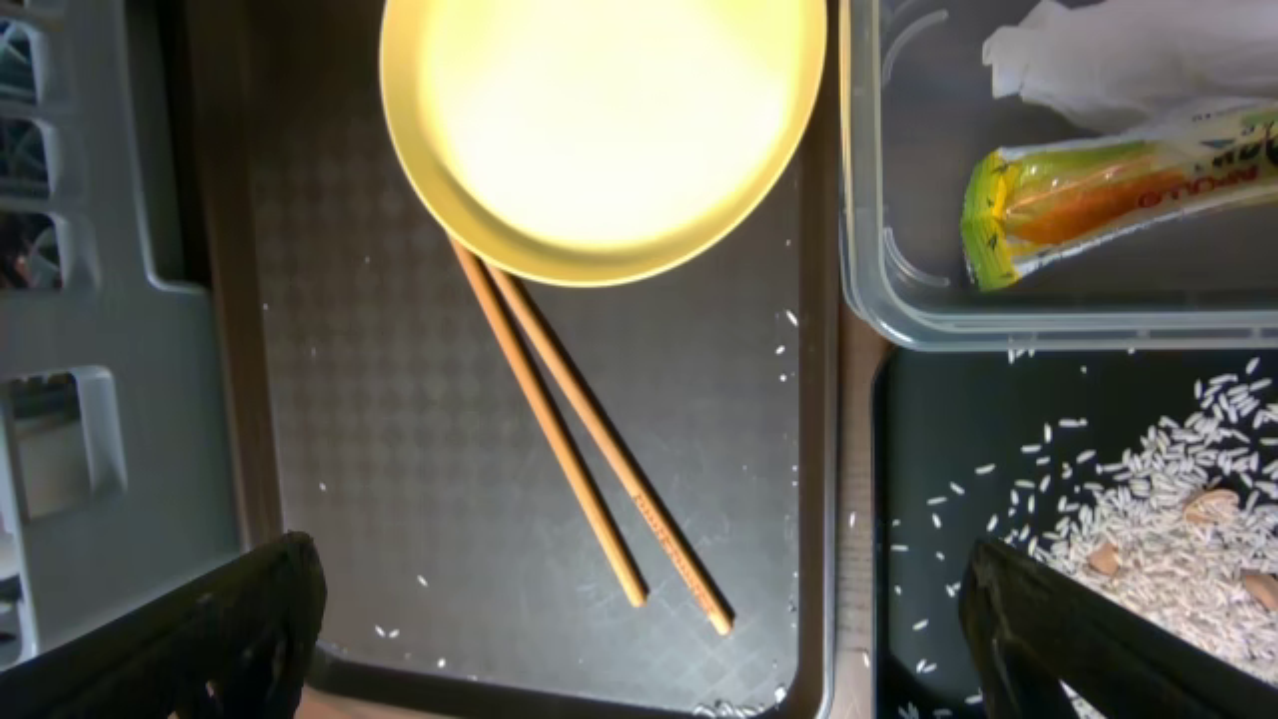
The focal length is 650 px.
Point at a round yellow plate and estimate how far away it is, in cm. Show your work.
Pixel: (596, 118)
Edges: (394, 142), (795, 142)
Apparent span = 795 - 394 = 401 px
Physical span ≈ 17.2 cm
Distance from the camera = focal length * physical span / apparent span = 650 * 17.2 / 401 = 27.9 cm
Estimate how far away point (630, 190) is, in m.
0.276
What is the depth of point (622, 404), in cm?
29.1
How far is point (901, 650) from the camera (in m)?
0.273
